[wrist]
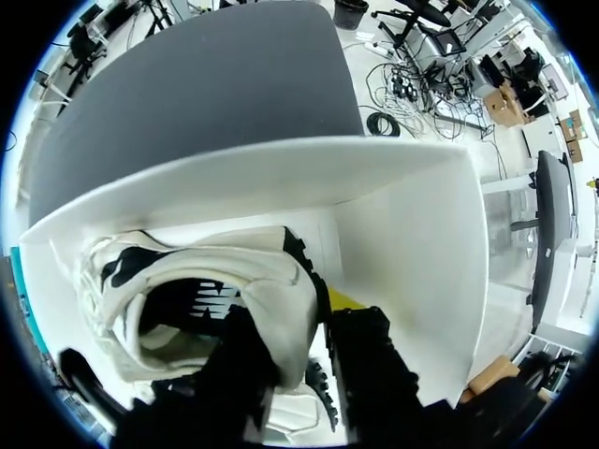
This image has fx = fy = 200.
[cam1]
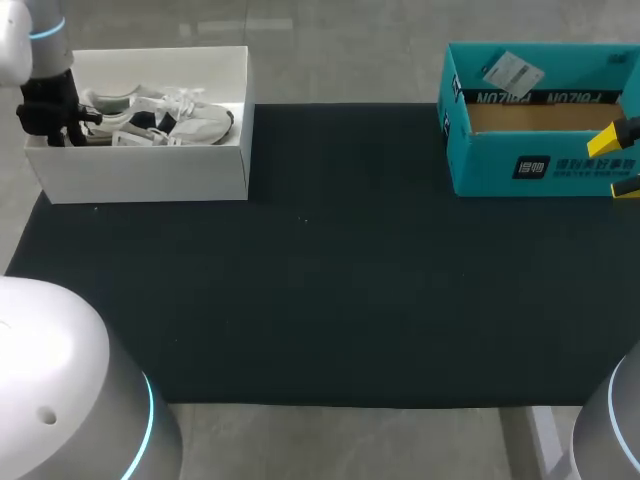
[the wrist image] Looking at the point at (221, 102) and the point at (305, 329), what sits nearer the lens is the point at (305, 329).
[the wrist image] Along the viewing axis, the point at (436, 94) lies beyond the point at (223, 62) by 74 cm.
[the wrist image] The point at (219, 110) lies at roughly 17 cm from the camera.
